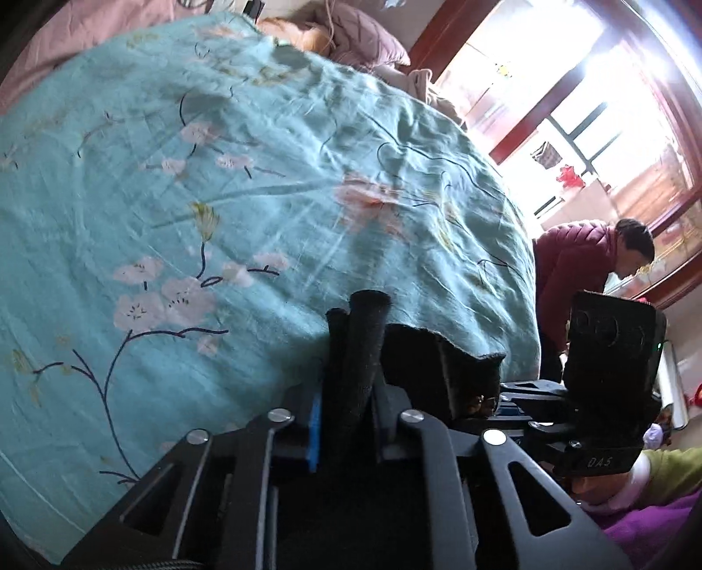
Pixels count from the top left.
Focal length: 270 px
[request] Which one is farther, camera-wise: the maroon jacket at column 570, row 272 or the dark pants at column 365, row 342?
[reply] the maroon jacket
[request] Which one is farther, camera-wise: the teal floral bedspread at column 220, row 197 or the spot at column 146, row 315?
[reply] the teal floral bedspread at column 220, row 197
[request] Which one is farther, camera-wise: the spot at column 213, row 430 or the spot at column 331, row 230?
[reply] the spot at column 331, row 230
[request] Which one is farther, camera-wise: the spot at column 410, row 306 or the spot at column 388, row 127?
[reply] the spot at column 388, row 127
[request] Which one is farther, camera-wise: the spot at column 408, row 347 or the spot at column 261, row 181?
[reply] the spot at column 261, row 181
